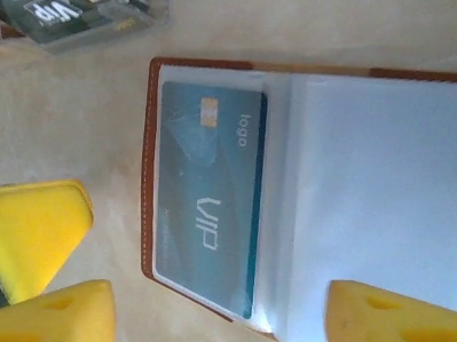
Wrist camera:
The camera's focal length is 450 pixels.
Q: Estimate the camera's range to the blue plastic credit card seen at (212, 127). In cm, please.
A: 17.3 cm
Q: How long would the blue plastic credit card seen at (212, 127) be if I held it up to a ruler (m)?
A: 0.085 m
